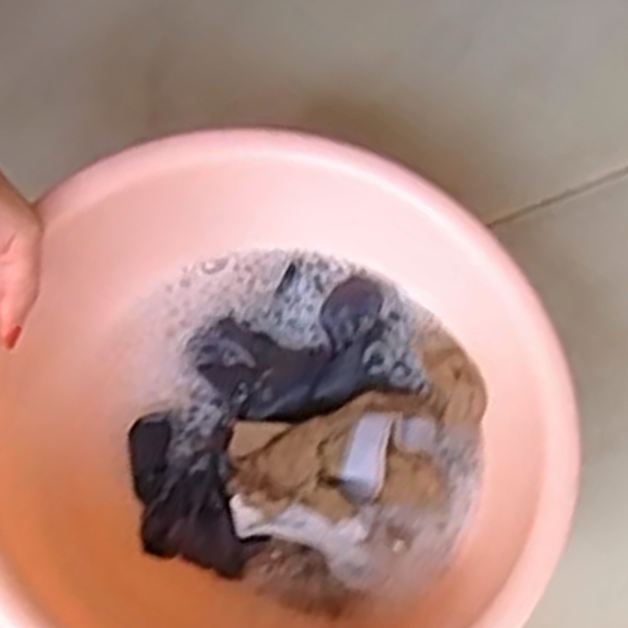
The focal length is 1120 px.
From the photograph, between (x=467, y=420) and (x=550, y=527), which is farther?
(x=467, y=420)

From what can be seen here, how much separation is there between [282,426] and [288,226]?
0.409 feet

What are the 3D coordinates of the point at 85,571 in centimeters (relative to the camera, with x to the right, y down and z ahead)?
(-12.3, 13.9, 62.3)

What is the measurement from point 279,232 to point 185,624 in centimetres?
23.3

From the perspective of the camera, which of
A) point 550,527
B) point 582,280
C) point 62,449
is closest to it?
point 550,527

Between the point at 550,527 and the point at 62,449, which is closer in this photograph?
the point at 550,527

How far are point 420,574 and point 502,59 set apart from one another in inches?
18.51

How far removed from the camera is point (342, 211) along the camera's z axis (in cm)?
66.6

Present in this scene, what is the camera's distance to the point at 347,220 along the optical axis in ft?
2.195

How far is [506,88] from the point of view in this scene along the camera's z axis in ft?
2.984

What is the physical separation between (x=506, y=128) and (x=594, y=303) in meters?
0.172

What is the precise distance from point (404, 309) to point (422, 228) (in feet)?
0.204

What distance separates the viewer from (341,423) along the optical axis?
2.098 ft

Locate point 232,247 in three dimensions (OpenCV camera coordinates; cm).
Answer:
(-5.0, -4.1, 69.5)

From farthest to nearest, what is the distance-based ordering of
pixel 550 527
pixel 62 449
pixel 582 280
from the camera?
pixel 582 280 > pixel 62 449 > pixel 550 527

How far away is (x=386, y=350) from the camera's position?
0.677m

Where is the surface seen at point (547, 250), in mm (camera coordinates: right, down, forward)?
(171, -46, 809)

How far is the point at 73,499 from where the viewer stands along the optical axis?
637 millimetres

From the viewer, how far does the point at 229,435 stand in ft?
2.179

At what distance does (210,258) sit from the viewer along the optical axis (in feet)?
2.291

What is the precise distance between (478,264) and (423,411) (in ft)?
0.306

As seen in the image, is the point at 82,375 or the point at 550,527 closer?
the point at 550,527

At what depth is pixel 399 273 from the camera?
2.212 ft
